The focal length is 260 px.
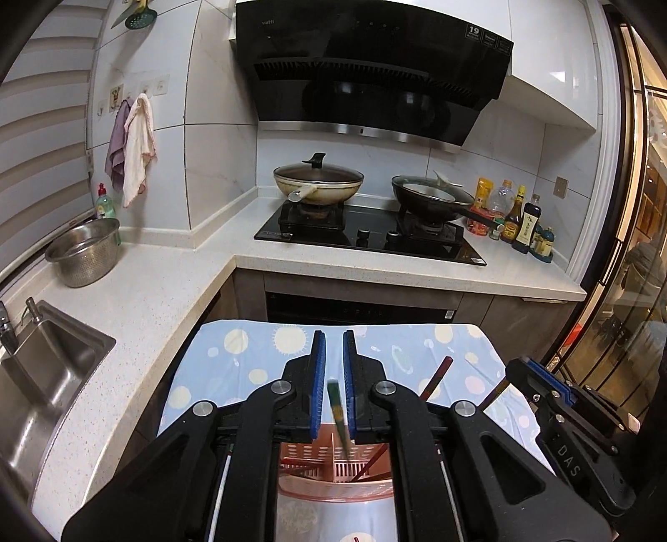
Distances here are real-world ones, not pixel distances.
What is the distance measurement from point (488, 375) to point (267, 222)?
805 mm

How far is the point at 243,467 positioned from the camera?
0.043 meters

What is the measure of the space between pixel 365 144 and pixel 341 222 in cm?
42.7

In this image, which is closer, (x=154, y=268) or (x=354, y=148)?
(x=154, y=268)

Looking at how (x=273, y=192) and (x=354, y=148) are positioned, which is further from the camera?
(x=273, y=192)

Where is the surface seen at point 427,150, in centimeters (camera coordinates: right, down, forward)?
(42.3, -54.6, 102.0)

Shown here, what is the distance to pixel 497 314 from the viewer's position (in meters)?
0.736

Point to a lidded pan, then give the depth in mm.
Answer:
[318,184], 753 mm

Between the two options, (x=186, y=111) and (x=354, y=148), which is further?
(x=354, y=148)

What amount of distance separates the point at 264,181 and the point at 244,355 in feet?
3.042

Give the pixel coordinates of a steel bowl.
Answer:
(84, 257)

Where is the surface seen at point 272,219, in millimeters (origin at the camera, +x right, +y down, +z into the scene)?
(-220, -184, 886)

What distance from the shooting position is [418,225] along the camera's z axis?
913mm

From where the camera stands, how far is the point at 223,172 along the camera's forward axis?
0.786 meters

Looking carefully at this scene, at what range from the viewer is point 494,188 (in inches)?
41.81

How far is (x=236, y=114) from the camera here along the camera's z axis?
77.4 centimetres

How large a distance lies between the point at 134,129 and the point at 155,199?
0.739 ft

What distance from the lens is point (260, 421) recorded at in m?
0.061

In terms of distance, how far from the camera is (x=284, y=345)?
1.551 ft
